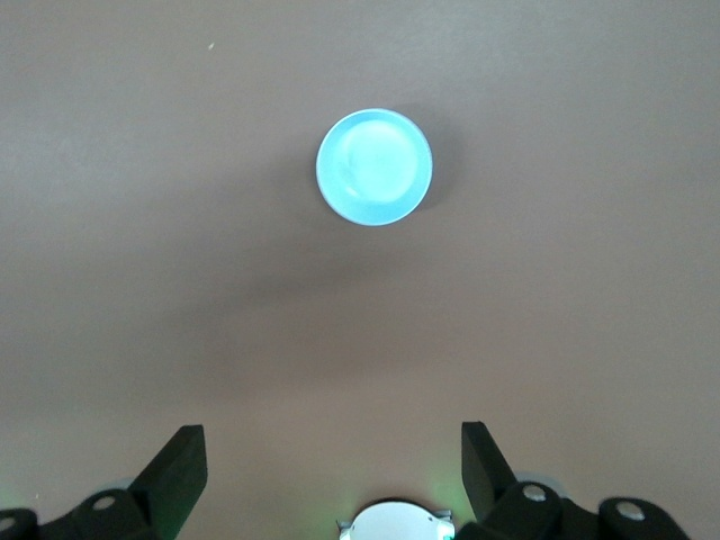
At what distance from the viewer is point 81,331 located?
60.4 centimetres

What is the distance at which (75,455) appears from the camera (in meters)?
0.693

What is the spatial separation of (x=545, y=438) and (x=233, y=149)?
22.50 inches

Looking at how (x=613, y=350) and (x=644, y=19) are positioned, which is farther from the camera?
(x=613, y=350)

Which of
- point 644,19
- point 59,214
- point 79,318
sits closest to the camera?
point 644,19

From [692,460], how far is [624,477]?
0.304 ft

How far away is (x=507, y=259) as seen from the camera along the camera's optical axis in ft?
1.722

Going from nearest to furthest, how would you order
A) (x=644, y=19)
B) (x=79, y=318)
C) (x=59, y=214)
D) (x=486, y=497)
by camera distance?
(x=486, y=497)
(x=644, y=19)
(x=59, y=214)
(x=79, y=318)

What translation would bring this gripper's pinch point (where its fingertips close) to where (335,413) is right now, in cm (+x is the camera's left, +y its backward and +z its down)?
(2.8, -46.4, 14.5)

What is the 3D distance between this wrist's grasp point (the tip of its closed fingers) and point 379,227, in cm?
37.7

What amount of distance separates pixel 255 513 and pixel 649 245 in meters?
0.702

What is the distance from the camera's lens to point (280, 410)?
0.632 metres

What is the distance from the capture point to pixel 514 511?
97 mm

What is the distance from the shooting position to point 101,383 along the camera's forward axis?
2.083 feet

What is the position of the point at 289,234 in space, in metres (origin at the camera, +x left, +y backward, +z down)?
(0.089, -0.532, -0.045)

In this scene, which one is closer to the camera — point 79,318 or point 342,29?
point 342,29

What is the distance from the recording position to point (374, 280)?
1.795 feet

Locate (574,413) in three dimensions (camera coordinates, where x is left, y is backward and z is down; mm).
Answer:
(-294, -601, 197)

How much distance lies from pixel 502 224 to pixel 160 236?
1.375 feet

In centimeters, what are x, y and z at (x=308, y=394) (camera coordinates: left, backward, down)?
(7.7, -61.8, 17.4)

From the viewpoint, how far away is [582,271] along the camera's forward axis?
524 mm

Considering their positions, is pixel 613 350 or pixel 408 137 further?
pixel 613 350

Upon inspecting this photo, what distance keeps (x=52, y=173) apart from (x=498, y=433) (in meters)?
0.679

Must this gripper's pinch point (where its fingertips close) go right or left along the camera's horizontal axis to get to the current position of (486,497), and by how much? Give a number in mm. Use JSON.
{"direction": "right", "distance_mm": 45}

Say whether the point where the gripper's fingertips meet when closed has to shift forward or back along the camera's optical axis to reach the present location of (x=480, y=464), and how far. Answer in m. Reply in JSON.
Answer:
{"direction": "back", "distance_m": 0.042}

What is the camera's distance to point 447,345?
22.60 inches

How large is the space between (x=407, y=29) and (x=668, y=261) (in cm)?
40.1
